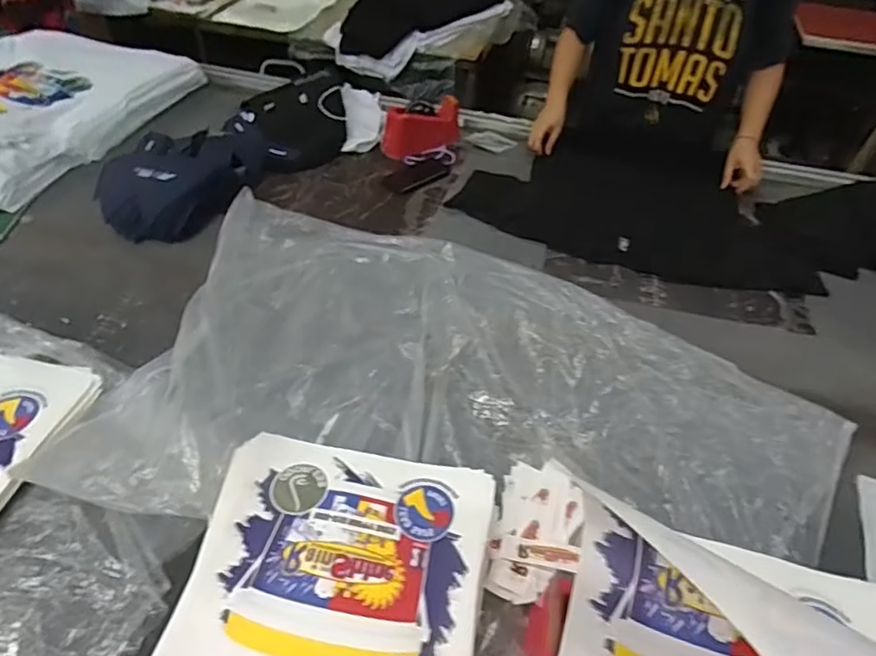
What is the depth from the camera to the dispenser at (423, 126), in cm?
150.4
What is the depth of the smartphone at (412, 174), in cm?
145.9
